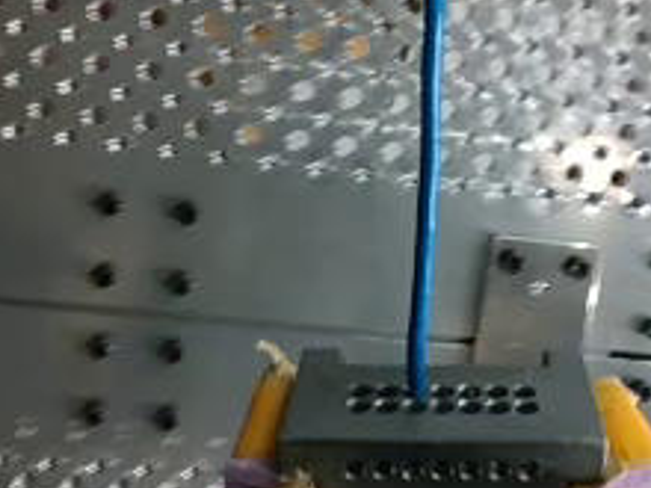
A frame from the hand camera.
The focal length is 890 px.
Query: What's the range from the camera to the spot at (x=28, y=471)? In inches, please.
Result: 15.7
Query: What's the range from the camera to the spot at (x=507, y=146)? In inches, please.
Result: 14.7
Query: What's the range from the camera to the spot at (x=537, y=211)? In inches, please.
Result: 14.9
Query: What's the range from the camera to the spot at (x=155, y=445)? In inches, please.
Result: 15.6
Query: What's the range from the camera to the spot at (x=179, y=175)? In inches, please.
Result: 14.7
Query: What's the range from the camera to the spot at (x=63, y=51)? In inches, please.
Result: 14.4
